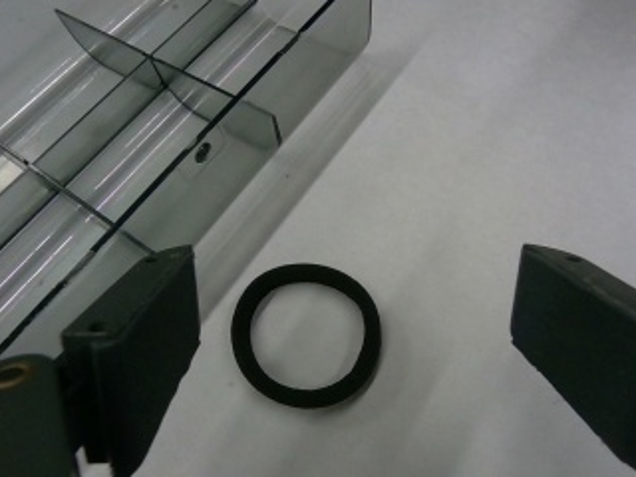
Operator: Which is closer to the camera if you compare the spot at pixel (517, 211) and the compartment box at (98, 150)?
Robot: The spot at pixel (517, 211) is nearer.
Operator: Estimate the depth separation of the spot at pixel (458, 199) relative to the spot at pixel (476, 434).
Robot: 3.2 centimeters farther.
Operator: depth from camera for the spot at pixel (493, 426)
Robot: I'd estimate 11.9 centimeters.
